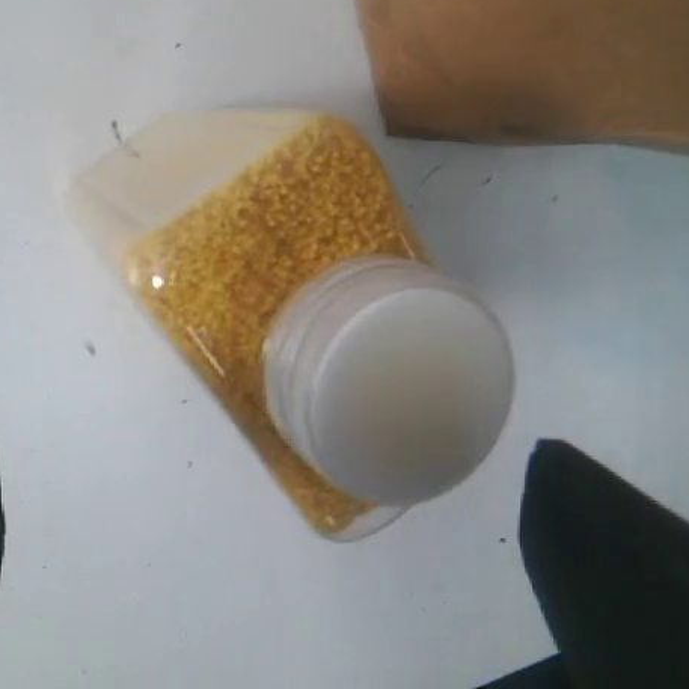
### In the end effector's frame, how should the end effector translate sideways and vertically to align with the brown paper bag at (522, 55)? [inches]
right 2.4 inches / up 2.5 inches

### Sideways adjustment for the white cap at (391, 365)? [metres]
right 0.020 metres

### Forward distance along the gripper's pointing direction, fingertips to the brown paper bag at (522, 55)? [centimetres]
approx. 8.4 centimetres

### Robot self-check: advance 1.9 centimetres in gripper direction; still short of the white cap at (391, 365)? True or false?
false

